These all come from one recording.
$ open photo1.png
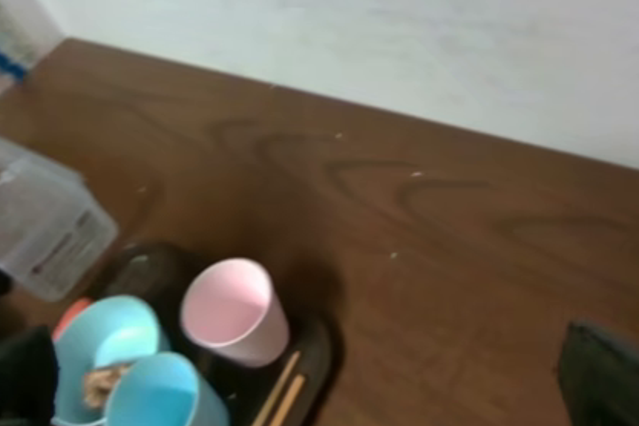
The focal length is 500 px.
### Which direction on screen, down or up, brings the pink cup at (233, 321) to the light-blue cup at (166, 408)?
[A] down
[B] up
[A] down

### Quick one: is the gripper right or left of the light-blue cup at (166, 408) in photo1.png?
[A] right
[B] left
[A] right

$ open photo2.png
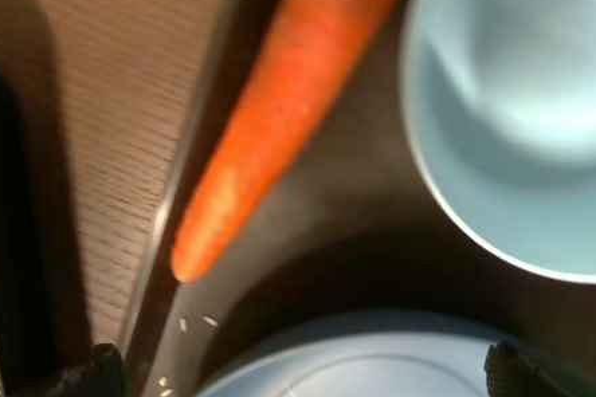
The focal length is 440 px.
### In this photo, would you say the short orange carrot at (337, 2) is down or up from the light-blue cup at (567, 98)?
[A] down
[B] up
[B] up

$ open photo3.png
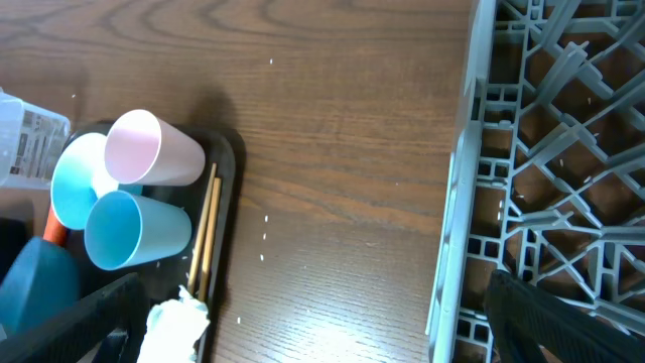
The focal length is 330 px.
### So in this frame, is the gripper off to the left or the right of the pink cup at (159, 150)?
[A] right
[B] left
[A] right

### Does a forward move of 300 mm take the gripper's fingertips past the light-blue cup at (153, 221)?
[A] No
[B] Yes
[B] Yes

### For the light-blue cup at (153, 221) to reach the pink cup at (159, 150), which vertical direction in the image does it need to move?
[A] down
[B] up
[B] up

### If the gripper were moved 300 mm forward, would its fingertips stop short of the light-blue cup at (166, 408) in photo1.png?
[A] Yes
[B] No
[B] No

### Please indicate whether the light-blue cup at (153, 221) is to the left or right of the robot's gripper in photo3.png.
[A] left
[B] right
[A] left

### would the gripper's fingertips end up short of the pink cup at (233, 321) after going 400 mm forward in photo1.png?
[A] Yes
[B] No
[B] No

